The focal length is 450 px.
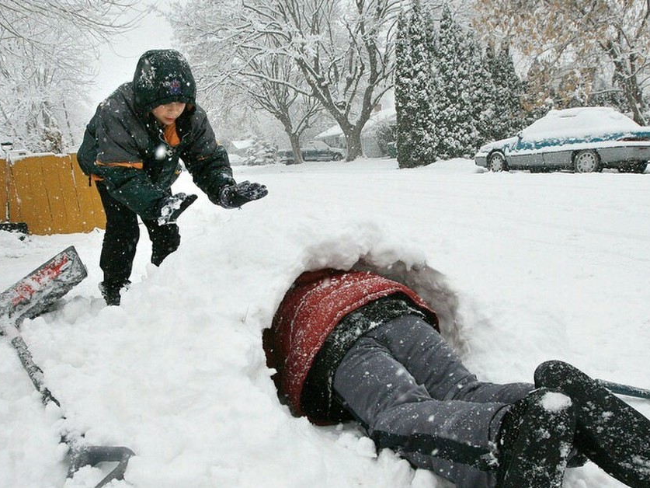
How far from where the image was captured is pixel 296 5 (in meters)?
21.3

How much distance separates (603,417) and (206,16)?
2350cm

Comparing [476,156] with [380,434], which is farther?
[476,156]

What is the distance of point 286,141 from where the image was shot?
43.3 metres

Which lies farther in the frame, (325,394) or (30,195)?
(30,195)

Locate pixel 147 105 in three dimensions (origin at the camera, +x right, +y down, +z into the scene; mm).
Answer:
(-933, -730, 2361)

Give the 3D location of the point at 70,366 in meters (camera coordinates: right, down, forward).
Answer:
(-0.92, 0.44, 1.61)

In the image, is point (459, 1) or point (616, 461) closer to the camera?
point (616, 461)

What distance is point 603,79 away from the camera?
2085cm

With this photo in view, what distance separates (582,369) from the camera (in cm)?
186

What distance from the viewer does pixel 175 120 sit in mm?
2581

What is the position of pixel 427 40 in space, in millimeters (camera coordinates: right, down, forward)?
(3837, -7628, 17013)

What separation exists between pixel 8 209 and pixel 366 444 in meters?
6.09

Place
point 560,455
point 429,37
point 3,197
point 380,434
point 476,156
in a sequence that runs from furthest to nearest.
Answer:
point 429,37, point 476,156, point 3,197, point 380,434, point 560,455

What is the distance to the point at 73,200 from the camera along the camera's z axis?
237 inches

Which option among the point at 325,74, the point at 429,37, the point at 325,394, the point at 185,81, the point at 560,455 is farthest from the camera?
the point at 325,74

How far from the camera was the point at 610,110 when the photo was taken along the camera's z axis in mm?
9925

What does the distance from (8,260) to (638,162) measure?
34.2 ft

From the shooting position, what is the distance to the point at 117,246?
2752 mm

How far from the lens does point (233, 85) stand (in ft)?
71.9

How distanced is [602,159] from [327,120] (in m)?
32.6

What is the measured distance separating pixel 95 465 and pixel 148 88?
179 centimetres

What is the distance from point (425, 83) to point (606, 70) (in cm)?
750
